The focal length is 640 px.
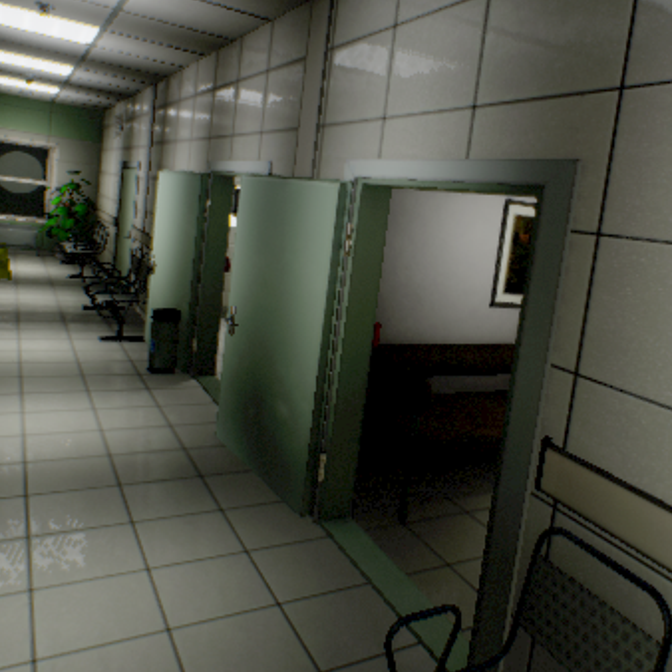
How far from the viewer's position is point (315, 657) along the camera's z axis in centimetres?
288

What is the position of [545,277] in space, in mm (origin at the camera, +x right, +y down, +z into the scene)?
(771, -217, 2222)

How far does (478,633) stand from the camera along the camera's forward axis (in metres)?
2.58

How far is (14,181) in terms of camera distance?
1447cm

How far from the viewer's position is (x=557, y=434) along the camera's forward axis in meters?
2.22

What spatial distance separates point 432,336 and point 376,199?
163cm

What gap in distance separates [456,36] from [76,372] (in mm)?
5154

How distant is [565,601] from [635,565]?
0.26 m

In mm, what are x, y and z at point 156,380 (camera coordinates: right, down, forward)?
(-1699, 404, 6595)

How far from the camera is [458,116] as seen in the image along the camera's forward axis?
2.76 metres

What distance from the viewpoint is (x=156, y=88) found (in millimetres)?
9260

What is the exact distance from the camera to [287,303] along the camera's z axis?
417 centimetres

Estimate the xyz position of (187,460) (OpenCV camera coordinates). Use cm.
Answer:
(-101, 86, 480)

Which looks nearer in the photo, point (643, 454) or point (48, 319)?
point (643, 454)

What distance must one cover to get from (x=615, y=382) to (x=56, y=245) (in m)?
14.9

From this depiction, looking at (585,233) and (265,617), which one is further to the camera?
(265,617)

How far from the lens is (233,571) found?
3.48 m

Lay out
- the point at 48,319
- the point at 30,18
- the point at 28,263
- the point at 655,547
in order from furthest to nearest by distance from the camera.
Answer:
the point at 28,263 → the point at 48,319 → the point at 30,18 → the point at 655,547

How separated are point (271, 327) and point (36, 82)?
9.18m

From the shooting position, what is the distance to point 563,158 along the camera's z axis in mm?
2179

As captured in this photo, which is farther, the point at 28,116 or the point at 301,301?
the point at 28,116

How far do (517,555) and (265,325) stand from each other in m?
2.53

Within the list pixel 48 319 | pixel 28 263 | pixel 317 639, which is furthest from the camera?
pixel 28 263
